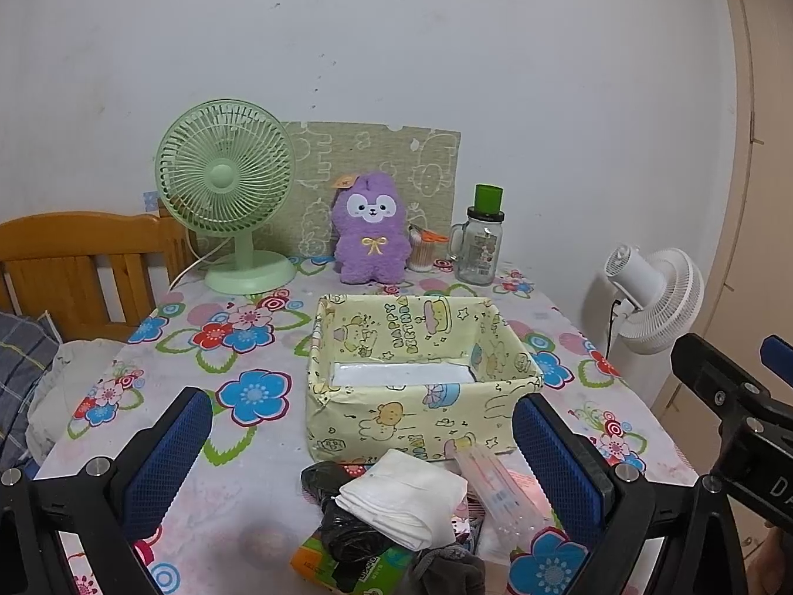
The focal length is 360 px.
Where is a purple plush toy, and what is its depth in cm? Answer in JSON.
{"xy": [368, 214], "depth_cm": 64.4}
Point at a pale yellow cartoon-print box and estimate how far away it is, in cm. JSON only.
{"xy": [352, 423], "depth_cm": 26.3}
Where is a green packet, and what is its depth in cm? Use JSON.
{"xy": [381, 574], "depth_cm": 18.3}
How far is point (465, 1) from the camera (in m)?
0.55
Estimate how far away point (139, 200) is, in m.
0.68
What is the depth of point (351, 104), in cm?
64.7
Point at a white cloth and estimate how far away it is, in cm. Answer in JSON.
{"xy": [407, 497], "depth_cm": 20.4}
